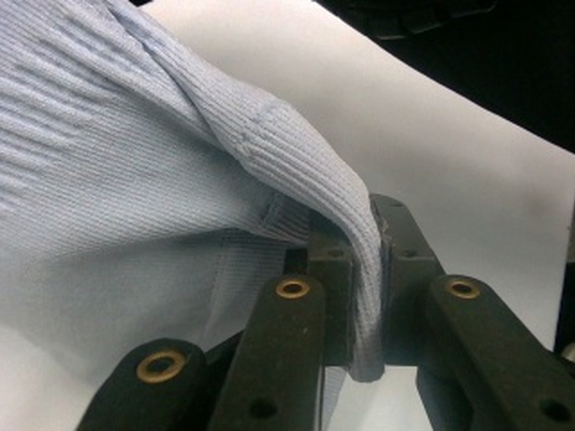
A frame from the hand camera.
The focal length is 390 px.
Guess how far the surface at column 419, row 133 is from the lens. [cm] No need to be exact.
26 cm
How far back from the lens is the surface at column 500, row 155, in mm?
251 mm
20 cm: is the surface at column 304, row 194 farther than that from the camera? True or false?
false
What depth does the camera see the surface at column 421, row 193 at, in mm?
236 mm
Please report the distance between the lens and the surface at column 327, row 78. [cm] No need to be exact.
28 cm
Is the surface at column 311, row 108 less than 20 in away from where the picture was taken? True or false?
true
